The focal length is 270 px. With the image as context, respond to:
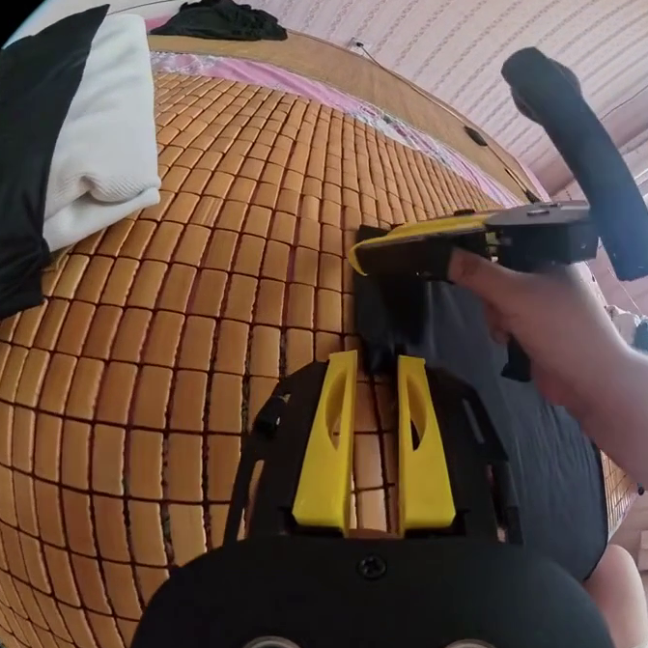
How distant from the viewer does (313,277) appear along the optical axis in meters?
0.26

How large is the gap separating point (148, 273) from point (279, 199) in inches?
6.27

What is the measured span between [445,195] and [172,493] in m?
0.62

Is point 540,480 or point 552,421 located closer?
point 540,480

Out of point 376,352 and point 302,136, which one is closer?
point 376,352

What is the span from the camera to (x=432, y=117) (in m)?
0.86

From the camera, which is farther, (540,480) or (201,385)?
(540,480)

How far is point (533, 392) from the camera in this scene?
313 mm

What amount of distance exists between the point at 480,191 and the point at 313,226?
60.7cm

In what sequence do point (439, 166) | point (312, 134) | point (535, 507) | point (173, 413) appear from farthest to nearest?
point (439, 166)
point (312, 134)
point (535, 507)
point (173, 413)

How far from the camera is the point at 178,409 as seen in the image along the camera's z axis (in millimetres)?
166

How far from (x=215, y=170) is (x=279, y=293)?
0.585 ft

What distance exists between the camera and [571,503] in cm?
24.1

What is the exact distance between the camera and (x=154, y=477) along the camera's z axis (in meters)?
0.14

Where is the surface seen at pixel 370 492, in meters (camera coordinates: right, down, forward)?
(0.031, 0.128, 0.180)

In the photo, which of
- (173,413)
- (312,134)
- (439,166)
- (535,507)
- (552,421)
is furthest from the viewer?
(439,166)

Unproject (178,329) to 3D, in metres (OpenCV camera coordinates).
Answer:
(-0.111, 0.002, 0.193)

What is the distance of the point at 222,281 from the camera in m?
0.23

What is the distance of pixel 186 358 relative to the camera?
0.19 meters

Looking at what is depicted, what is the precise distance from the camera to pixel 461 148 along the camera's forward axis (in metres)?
0.79

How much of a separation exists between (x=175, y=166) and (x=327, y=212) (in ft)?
0.62

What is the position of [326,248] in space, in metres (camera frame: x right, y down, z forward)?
(0.001, -0.079, 0.281)

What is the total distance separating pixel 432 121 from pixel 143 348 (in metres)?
1.15
